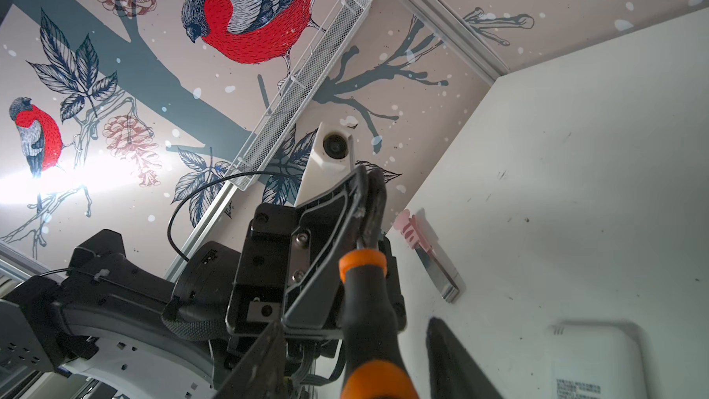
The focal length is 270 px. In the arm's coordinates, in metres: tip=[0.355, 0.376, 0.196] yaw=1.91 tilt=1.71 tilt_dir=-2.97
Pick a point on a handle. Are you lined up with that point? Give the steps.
Handle: pixel (373, 316)
Spot straight below the gripper: (354, 331)
Gap right in the image ≈ 0.012 m
Gap up in the image ≈ -0.006 m, after correcting for the viewing angle (in raw pixels, the point is above the landing spot)
Image right, in the arm's axes = (cos(yaw), sin(yaw)) = (cos(1.91), sin(1.91)) = (-0.333, 0.943)
Image up, in the arm's axes = (-sin(yaw), cos(yaw)) = (-0.943, -0.333)
Move = gap right × image right + gap up × image up = 0.012 × (-0.333, 0.943) + (-0.006) × (-0.943, -0.333) = (0.002, 0.013) m
New position = tip + move = (0.355, 0.376) + (0.002, 0.013) = (0.357, 0.389) m
Distance to move = √(0.002² + 0.013²) = 0.013 m
Lined up (within 0.02 m)? 0.013 < 0.02, so yes
